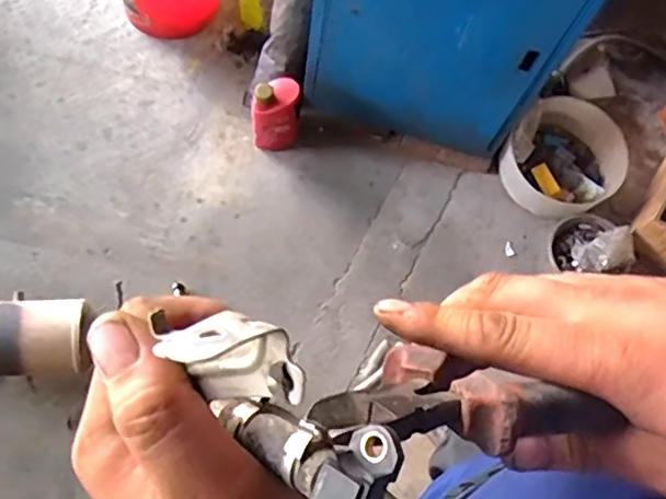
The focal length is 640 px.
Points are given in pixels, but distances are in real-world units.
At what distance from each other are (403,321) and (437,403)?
46 mm

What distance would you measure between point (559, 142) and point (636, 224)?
26.5 centimetres

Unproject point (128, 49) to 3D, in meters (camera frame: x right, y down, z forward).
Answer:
(-0.535, -0.524, 1.683)

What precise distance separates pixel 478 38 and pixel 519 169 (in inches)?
13.95

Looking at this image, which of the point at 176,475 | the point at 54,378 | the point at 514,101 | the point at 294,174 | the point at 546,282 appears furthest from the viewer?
the point at 294,174

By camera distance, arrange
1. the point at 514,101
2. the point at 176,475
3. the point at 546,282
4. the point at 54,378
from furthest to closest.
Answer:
the point at 514,101, the point at 54,378, the point at 546,282, the point at 176,475

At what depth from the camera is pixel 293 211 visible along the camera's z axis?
147.8 cm

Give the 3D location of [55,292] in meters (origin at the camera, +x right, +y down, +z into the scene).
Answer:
(-0.605, 0.094, 1.401)

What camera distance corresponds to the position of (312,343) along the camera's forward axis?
1356 millimetres

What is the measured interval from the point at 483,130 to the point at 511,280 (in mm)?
1243

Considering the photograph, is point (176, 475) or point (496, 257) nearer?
point (176, 475)

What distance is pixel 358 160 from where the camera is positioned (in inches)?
62.10

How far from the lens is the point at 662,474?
0.771 ft

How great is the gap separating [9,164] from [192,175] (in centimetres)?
44.0

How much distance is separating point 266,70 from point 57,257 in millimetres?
646

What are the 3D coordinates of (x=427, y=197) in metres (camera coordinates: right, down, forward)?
(0.223, -0.123, 1.513)

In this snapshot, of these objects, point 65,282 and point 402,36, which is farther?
point 65,282

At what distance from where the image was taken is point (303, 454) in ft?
0.626

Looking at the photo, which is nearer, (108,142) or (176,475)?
(176,475)

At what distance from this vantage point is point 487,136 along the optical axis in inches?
57.79

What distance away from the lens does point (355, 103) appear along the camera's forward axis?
1487 mm

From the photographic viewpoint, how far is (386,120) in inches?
59.50

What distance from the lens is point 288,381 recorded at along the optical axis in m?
0.178
